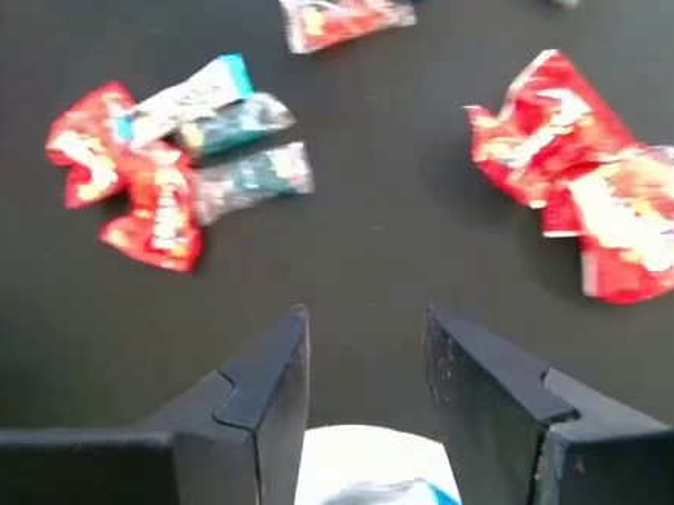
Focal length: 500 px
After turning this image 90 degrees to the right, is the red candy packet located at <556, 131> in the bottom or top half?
bottom

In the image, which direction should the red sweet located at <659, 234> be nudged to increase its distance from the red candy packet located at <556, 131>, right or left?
right

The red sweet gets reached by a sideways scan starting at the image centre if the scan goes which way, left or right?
right

